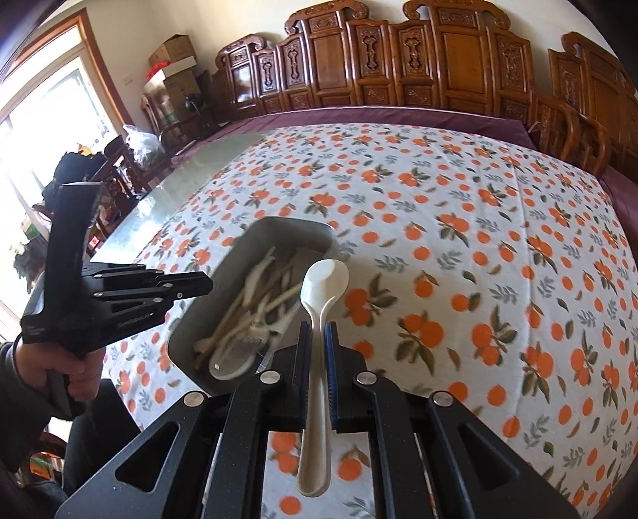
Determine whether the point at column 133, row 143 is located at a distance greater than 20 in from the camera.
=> Yes
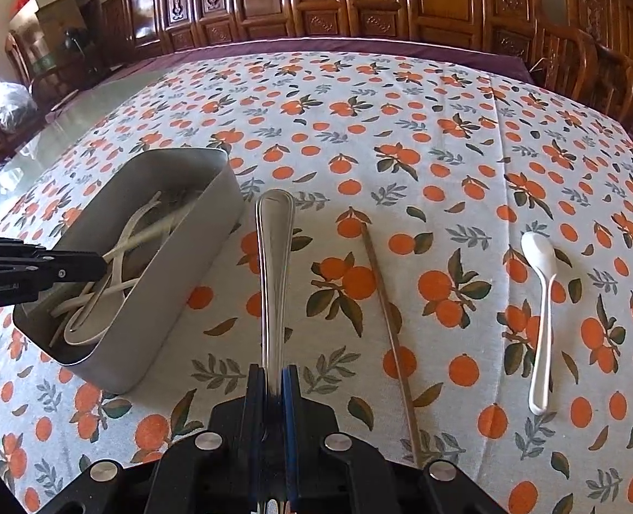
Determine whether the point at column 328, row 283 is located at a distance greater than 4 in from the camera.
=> Yes
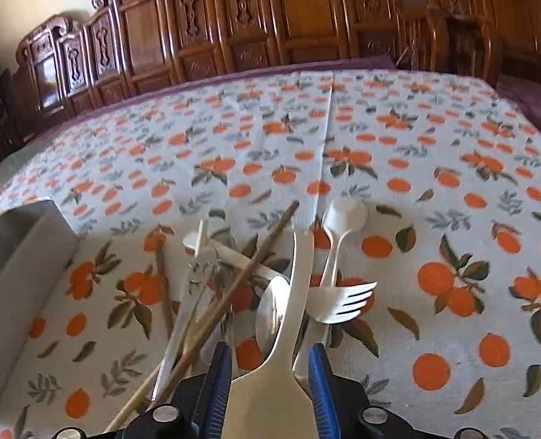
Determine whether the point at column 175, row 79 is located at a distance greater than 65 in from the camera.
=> No
